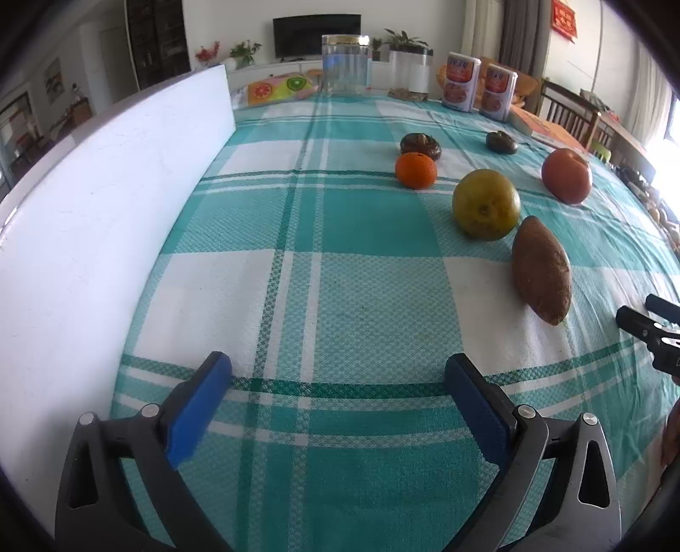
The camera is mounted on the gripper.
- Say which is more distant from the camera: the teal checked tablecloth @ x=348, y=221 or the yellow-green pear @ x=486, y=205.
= teal checked tablecloth
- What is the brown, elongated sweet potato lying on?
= A checked tablecloth.
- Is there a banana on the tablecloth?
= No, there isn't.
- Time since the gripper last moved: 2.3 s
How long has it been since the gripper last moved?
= It has been 2.3 seconds since the gripper last moved.
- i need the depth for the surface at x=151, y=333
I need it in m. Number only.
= 0.119
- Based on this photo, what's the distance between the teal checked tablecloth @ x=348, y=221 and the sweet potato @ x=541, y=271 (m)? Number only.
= 0.124
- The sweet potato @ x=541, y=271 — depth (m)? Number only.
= 0.108
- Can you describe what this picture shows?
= A gripper with blue-padded fingers reaches over a table with a teal and white checked cloth, where several fruits and a sweet potato lie, with jars, cans and a living room behind.
